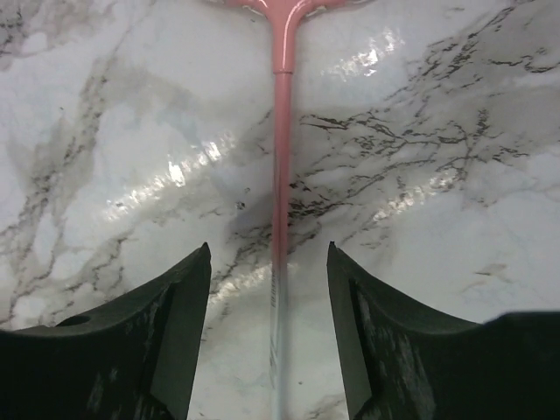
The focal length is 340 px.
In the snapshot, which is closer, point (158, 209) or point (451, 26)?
point (451, 26)

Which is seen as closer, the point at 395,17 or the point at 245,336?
the point at 395,17

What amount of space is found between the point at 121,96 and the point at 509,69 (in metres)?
0.165

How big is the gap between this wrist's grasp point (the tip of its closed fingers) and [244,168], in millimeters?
42

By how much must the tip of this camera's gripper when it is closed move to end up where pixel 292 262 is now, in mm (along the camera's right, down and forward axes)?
(11, 5, 21)

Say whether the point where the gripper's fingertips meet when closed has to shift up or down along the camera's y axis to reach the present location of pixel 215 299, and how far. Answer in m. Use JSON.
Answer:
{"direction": "down", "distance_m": 0.026}

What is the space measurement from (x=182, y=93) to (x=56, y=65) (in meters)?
0.057

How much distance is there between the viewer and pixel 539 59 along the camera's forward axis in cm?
13.7

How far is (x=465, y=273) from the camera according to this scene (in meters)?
0.166

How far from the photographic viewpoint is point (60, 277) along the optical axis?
0.595 feet

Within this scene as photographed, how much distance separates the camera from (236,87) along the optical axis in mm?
148

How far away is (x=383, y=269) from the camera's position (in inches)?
6.60

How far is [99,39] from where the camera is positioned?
0.146 metres

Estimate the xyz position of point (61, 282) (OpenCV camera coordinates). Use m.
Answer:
(-0.118, 0.038, 0.182)

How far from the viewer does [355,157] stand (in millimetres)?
153

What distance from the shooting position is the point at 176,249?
0.564ft

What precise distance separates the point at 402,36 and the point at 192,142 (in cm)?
9.9

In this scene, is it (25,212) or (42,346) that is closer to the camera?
(42,346)

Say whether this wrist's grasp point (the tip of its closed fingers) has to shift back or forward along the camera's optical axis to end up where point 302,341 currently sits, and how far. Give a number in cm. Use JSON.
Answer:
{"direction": "forward", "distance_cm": 3.4}

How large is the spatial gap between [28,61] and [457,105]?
0.188 metres

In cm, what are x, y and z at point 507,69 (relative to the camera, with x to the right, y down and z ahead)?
(9.2, -5.8, 13.9)

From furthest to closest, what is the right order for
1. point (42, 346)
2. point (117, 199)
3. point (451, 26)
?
point (117, 199) > point (451, 26) > point (42, 346)

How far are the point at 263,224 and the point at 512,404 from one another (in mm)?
134

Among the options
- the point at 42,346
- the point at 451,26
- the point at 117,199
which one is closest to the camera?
the point at 42,346

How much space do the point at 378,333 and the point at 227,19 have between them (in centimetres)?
13.2

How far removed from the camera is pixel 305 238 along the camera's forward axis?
166 millimetres

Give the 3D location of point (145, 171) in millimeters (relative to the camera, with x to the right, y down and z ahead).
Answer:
(-64, -19, 161)
